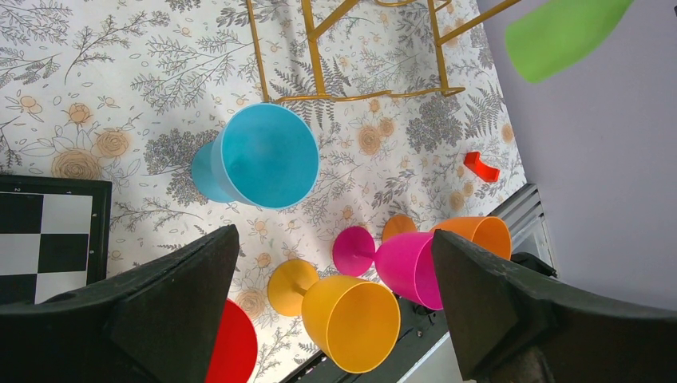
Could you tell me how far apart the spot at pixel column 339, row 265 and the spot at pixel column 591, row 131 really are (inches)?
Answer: 21.6
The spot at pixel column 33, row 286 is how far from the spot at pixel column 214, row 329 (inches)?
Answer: 11.5
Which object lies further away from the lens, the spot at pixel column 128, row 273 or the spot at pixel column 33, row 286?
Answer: spot at pixel column 33, row 286
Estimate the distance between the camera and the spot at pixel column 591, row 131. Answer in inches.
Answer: 25.4
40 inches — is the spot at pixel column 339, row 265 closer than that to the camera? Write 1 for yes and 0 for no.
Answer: 1
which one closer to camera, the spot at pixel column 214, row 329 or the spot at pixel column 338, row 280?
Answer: spot at pixel column 214, row 329
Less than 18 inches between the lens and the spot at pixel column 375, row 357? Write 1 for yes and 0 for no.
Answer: 1
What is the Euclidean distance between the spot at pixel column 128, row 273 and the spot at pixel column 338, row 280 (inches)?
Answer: 10.0
